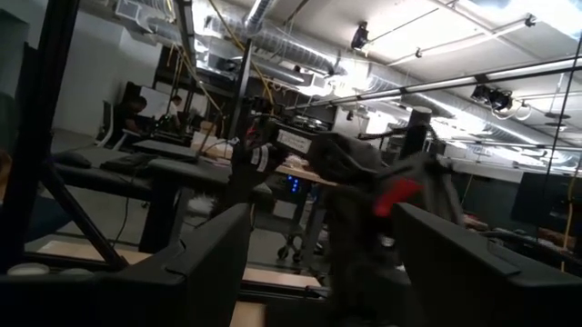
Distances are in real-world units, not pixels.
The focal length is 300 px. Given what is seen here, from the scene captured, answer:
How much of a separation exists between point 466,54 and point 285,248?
141.00 inches

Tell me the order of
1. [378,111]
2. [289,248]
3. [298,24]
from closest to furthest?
[289,248]
[298,24]
[378,111]

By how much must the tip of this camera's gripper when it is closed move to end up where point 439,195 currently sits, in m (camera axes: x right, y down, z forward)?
(0.124, 0.010, 0.160)

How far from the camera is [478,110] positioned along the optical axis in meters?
5.236

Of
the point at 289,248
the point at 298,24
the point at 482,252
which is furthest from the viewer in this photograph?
the point at 298,24

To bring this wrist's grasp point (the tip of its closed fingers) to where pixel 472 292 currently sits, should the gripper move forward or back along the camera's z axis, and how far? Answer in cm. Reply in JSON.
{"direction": "back", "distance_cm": 4.4}

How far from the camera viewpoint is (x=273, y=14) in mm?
4553

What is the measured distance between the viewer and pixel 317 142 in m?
0.364

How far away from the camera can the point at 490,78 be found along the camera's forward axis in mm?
3474

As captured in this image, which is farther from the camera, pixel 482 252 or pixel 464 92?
pixel 464 92

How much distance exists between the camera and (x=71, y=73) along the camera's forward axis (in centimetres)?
476.7

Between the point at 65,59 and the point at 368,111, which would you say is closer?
the point at 65,59

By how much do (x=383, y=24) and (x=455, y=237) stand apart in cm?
459.4

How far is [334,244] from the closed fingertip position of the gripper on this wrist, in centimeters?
21.3

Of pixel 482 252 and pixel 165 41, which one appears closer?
pixel 482 252

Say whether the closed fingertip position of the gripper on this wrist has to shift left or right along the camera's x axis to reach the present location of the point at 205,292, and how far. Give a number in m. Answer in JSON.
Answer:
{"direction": "left", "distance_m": 0.031}

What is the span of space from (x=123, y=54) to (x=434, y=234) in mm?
6129

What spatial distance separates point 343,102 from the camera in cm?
565.6

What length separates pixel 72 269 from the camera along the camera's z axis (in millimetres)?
621

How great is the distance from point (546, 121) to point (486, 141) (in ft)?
2.950

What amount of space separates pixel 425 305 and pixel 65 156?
3.994ft

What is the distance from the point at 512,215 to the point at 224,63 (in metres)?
4.704

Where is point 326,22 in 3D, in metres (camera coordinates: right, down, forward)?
(0.495, -2.136, 4.405)

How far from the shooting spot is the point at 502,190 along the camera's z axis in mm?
4803

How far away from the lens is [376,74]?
4995mm

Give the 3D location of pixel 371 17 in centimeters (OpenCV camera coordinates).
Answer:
(106.7, -199.9, 398.9)

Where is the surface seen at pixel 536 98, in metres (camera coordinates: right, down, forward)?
(3.897, -1.058, 4.665)
